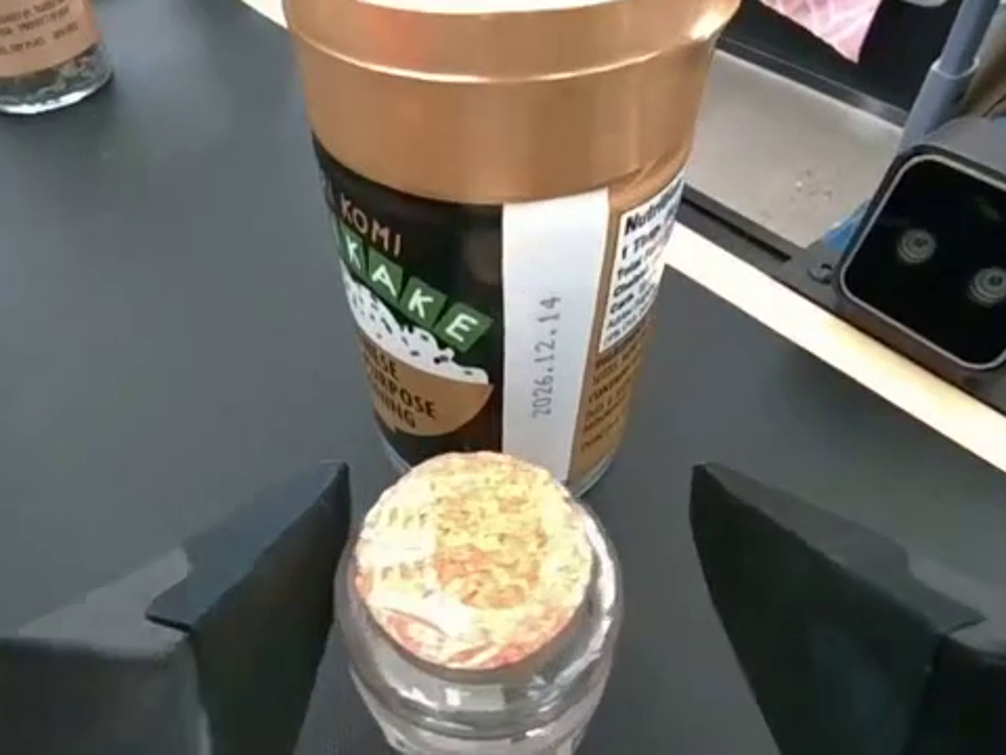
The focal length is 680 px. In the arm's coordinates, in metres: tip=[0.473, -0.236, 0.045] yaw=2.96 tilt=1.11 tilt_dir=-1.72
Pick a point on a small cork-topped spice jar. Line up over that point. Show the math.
Small cork-topped spice jar: pixel (480, 586)
Spot straight below the gripper: (521, 617)
Offset right in the image ≈ -0.007 m
Offset up in the image ≈ -0.024 m (measured in the arm's xy plane; from this camera angle, the point appears above the landing spot)
Image right, in the arm's axes = (cos(yaw), sin(yaw)) = (cos(2.96), sin(2.96)) = (-0.984, 0.181)
Image up, in the arm's axes = (-sin(yaw), cos(yaw)) = (-0.181, -0.984)
Move = offset right · image right + offset up · image up = -0.007 · (-0.984, 0.181) + (-0.024) · (-0.181, -0.984) = (0.011, 0.022) m
Target = tip + move = (0.473, -0.236) + (0.011, 0.022) = (0.484, -0.214) m
Length of the move = √(0.011² + 0.022²) = 0.025 m
Lined up before the move (within 0.02 m)? 0.025 ≥ 0.02, so no
